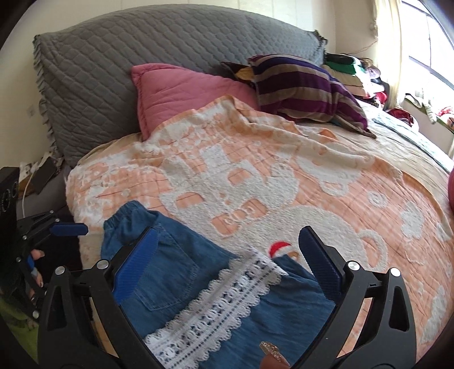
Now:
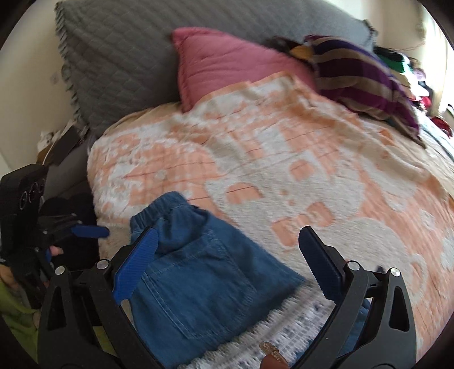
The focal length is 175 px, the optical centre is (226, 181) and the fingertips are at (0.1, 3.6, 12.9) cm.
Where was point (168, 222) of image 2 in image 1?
[129, 220]
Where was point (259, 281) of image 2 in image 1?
[200, 260]
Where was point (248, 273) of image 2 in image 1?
[191, 255]
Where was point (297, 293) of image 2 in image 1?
[230, 265]
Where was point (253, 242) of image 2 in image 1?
[194, 232]
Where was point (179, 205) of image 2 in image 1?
[137, 208]
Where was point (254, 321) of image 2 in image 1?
[198, 290]
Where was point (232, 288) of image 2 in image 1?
[180, 267]
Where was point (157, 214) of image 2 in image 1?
[122, 215]
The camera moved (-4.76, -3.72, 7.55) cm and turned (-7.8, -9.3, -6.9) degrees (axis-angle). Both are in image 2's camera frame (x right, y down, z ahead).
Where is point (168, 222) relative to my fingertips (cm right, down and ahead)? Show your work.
Same point in image 1: (129, 220)
Lens distortion: significant, but it mostly cancels in the depth
Without the rotation = (129, 220) rotated by (7.8, 9.3, 6.9) degrees = (162, 185)
Shift in y = 185 - 222 = -37 px
Pixels from centre = 185 - 181 = 4 px
Depth = (focal length * move down - pixels from centre * move ahead) / shift = (175 * (-3.72) - 4 * 7.55) / (-37) = (-651 - 30.2) / (-37) = -681.2 / (-37) = 18.4 cm
Right of the camera: about -6.5 cm
Down from the camera: about 4.6 cm
From the fingertips = (right, down, depth) - fingertips = (-6.5, 4.6, 18.4) - (0.1, 3.6, 12.9) = (-6.6, 1.0, 5.5) cm
Between the fingers? no
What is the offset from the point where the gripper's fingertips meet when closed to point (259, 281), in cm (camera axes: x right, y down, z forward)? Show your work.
Same point in image 1: (200, 260)
Lens distortion: too large to triangulate
Depth: about 17.9 cm
Right of the camera: about 3.9 cm
Down from the camera: about 11.7 cm
From the fingertips = (right, down, depth) - fingertips = (3.9, 11.7, 17.9) - (0.1, 3.6, 12.9) = (3.8, 8.1, 5.0) cm
Between the fingers? no
